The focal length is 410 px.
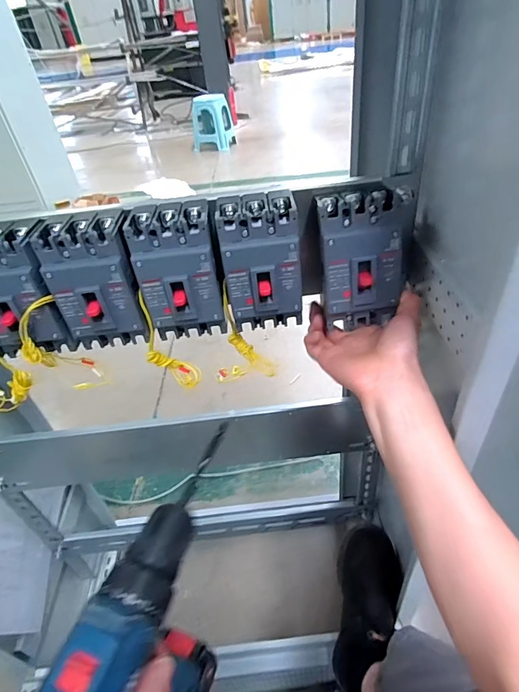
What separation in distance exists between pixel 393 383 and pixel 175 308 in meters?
0.222

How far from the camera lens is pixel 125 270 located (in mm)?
392

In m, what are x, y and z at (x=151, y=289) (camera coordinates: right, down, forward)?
(-0.106, -0.055, 0.403)

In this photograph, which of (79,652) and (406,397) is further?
(406,397)

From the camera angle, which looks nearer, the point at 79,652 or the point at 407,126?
the point at 79,652

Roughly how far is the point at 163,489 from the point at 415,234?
107.0 centimetres

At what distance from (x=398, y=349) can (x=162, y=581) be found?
0.259m

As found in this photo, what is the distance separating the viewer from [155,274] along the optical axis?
390mm

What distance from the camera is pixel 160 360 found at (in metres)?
0.463

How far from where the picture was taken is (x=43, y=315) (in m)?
0.414

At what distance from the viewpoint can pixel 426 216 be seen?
0.444m

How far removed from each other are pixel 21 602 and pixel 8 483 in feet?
0.690

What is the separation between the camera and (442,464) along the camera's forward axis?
1.065ft

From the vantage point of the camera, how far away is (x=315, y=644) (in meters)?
0.711

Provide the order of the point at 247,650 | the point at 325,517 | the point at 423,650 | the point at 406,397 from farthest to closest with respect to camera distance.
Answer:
the point at 325,517 > the point at 247,650 > the point at 423,650 > the point at 406,397

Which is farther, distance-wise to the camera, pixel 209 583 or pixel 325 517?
pixel 209 583

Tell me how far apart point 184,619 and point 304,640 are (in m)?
0.346

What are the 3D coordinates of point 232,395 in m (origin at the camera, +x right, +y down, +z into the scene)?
(-0.094, 0.175, 1.441)

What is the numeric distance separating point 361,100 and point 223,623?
3.479ft

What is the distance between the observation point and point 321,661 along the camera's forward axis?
0.702 metres

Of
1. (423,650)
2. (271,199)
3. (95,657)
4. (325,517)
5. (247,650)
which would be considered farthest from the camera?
(325,517)

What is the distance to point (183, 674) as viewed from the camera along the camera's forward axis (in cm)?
34.7

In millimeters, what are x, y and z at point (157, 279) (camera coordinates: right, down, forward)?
(-98, -63, 394)
